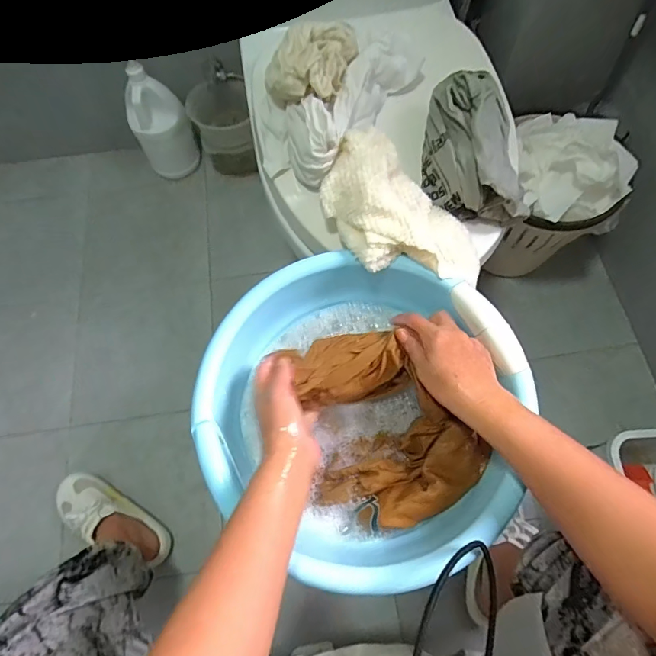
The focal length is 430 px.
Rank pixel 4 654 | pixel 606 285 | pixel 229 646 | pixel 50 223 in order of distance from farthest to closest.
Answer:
pixel 50 223, pixel 606 285, pixel 4 654, pixel 229 646

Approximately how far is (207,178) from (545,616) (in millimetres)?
1086

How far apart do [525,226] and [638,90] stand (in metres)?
0.347

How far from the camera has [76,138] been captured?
1.114 meters

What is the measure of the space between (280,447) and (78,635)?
0.299m

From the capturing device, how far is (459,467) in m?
0.447

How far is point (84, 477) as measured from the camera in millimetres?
811

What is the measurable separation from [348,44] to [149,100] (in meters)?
0.597

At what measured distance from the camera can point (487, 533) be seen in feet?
1.296

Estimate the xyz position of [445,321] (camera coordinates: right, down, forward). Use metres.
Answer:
(0.127, -0.007, 0.466)

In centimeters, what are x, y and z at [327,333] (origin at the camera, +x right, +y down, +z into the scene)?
(0.0, 0.7, 56.0)

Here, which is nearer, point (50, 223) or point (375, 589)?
point (375, 589)

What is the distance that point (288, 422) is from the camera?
40.8 centimetres

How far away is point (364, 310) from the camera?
0.565 m

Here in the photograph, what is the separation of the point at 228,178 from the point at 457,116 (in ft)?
2.387

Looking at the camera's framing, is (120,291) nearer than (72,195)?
Yes

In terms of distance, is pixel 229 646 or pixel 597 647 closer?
pixel 229 646

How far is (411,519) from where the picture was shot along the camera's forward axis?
16.97 inches

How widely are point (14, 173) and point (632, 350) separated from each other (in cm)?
154.8

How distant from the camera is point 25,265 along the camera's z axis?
3.429ft

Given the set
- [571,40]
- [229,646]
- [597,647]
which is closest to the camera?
[229,646]

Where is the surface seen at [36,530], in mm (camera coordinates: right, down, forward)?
(-561, 389, 830)

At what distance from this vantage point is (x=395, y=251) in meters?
0.491
